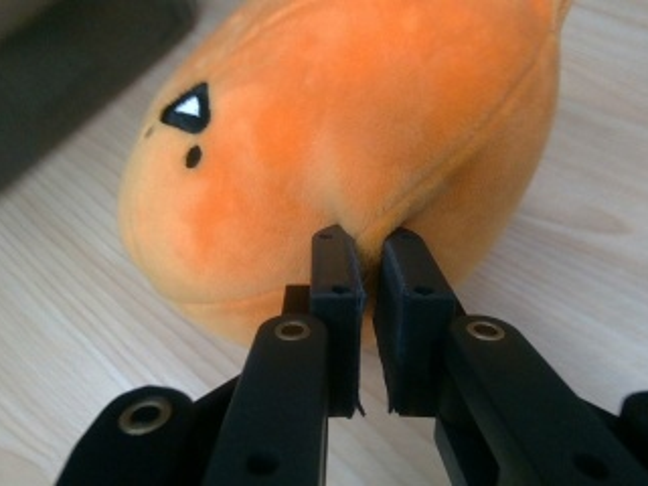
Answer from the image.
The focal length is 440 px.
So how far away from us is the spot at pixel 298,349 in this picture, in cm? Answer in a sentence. From where the picture was taken, the spot at pixel 298,349 is about 7 cm away.
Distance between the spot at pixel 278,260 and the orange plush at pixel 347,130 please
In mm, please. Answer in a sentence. The direct distance between the spot at pixel 278,260 and the orange plush at pixel 347,130 works out to 46 mm.
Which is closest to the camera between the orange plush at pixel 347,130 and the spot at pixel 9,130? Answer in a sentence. Of the orange plush at pixel 347,130 and the spot at pixel 9,130, nearest the camera position is the orange plush at pixel 347,130.
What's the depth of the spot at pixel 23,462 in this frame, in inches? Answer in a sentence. The range from the camera to the spot at pixel 23,462 is 7 in.
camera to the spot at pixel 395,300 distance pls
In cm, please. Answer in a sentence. The distance from the camera to the spot at pixel 395,300 is 8 cm.
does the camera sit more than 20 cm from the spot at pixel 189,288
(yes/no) no
